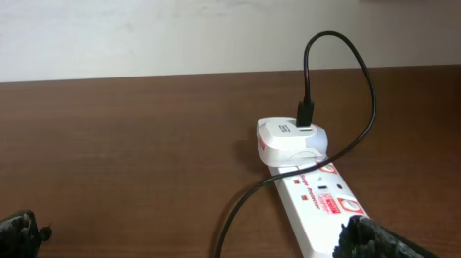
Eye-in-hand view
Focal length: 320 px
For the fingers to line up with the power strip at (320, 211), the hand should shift one hundred thirteen millimetres to the right.
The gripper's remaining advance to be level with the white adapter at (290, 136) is two hundred nineteen millimetres.
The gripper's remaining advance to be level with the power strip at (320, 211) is one hundred fifty-one millimetres.
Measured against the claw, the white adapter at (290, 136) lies right.
